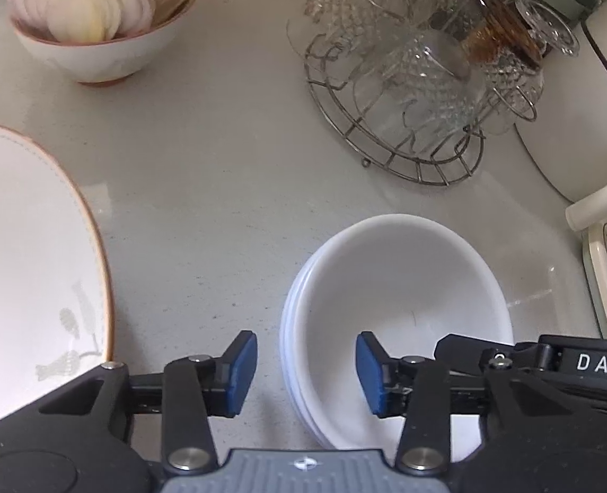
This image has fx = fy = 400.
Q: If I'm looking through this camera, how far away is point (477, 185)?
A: 311 mm
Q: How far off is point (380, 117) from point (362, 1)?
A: 94 mm
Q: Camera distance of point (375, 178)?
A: 272 mm
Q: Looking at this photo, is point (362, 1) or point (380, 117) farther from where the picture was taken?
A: Point (380, 117)
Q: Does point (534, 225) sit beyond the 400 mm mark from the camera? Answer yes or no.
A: No
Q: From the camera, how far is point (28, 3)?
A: 136 mm
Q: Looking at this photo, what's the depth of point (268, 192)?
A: 240 mm
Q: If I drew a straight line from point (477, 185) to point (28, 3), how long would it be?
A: 341 mm
